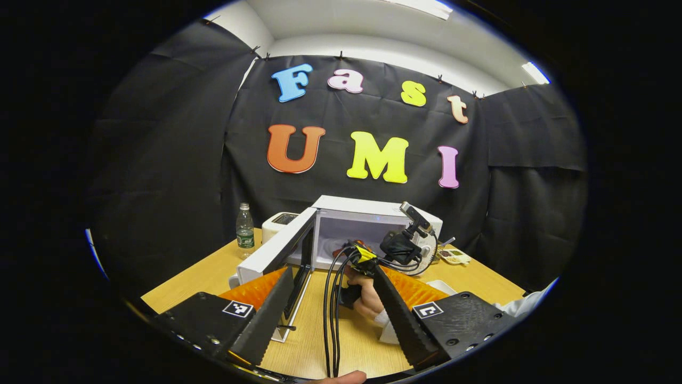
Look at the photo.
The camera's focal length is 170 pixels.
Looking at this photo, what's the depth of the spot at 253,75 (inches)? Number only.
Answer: 30
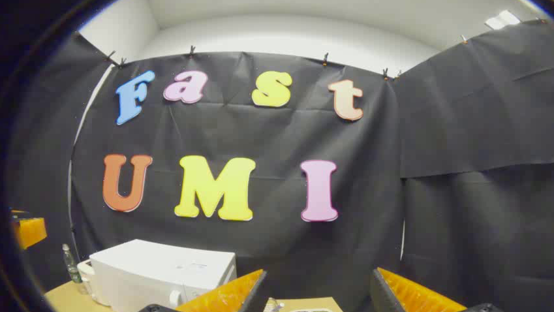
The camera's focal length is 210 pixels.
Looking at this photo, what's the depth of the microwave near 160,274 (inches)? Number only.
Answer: 15
